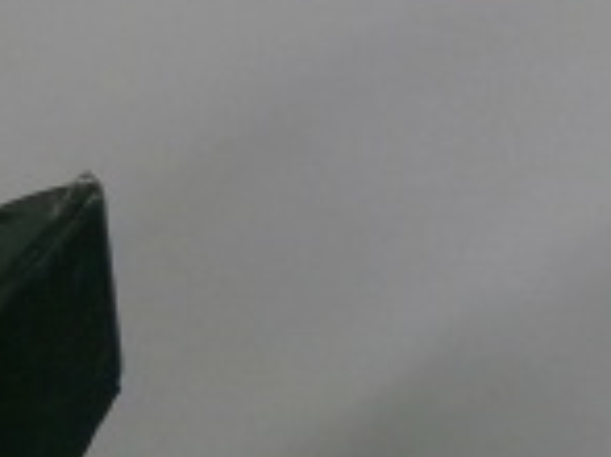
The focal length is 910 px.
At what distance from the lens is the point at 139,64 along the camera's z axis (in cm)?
19.2

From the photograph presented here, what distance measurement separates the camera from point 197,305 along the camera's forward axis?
16.2 cm

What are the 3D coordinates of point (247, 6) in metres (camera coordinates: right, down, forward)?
(-0.012, -0.048, 0.195)

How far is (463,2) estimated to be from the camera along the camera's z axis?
18.4cm

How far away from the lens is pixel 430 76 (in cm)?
17.6

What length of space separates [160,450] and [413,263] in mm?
52

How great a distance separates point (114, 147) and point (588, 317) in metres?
0.10

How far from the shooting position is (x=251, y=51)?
188 mm

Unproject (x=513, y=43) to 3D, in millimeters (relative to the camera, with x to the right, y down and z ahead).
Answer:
(42, -37, 177)

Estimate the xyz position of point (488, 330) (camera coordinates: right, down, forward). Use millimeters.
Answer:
(31, 17, 149)

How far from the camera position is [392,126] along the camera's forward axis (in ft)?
0.56

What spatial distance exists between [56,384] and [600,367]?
0.09 meters

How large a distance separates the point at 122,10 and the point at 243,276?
0.07 m

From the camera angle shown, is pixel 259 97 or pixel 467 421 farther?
pixel 259 97

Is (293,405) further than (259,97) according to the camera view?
No

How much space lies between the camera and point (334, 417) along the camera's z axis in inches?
5.79

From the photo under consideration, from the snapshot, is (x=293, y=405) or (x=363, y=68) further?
(x=363, y=68)

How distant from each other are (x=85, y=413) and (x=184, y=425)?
0.06m

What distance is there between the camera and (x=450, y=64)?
177 mm

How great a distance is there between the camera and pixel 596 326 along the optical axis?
14.5 centimetres

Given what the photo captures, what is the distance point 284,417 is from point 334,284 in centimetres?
2.4
